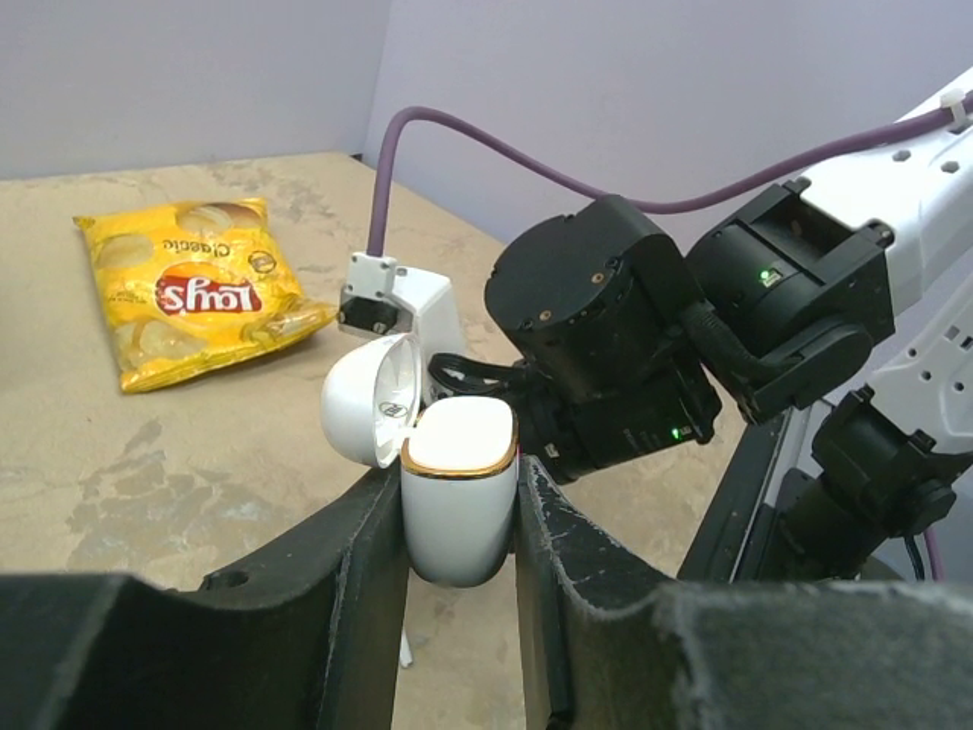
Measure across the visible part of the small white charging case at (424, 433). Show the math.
Actual size ≈ 5.0 cm
Edges: (365, 344), (505, 554)
Size in pixels = sqrt((505 - 365)^2 + (554 - 344)^2) = 252 px
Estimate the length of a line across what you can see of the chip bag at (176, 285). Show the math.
Actual size ≈ 15.8 cm
Edges: (103, 306), (282, 257)
Size in pixels = sqrt((282 - 103)^2 + (306 - 257)^2) = 186 px
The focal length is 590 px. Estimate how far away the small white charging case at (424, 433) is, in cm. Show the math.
Depth = focal length * actual size / size in pixels = 590 * 5.0 / 252 = 11.7 cm
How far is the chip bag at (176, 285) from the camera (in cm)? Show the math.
Depth = focal length * actual size / size in pixels = 590 * 15.8 / 186 = 50.1 cm
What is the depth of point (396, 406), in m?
0.12
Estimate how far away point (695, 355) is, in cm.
25.1
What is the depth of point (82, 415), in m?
0.38
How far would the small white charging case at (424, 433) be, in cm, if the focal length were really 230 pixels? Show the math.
Depth = focal length * actual size / size in pixels = 230 * 5.0 / 252 = 4.6 cm
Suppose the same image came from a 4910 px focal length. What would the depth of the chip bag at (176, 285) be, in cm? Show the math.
Depth = focal length * actual size / size in pixels = 4910 * 15.8 / 186 = 417.1 cm
